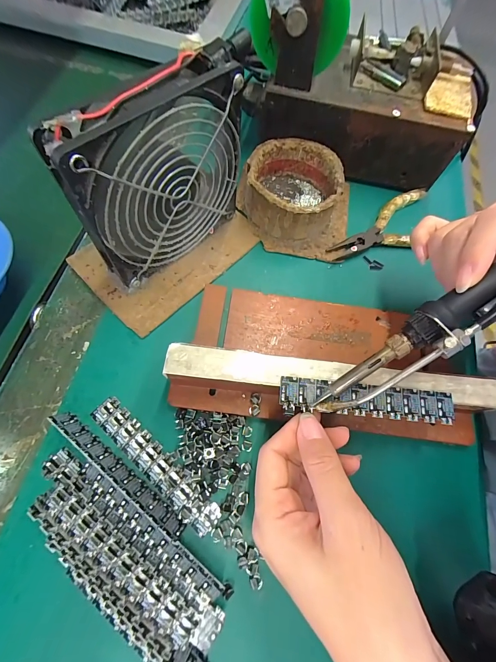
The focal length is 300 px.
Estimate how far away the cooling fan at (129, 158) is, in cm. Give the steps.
Edges: (43, 160), (250, 36)
Real span ≈ 16.5 cm
Apparent span = √((250 − 43)² + (160 − 36)²) = 241 px
Distance = focal length × real span ÷ apparent span = 300 × 16.5 ÷ 241 = 20.5 cm
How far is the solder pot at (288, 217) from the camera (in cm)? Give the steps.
Edges: (292, 138), (293, 255)
Real span ≈ 10.6 cm
Apparent span = √((293 − 292)² + (255 − 138)²) = 117 px
Distance = focal length × real span ÷ apparent span = 300 × 10.6 ÷ 117 = 27.2 cm
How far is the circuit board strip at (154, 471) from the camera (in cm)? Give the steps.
Edges: (103, 403), (214, 529)
Real span ≈ 11.1 cm
Apparent span = √((214 − 103)² + (529 − 403)²) = 168 px
Distance = focal length × real span ÷ apparent span = 300 × 11.1 ÷ 168 = 19.8 cm
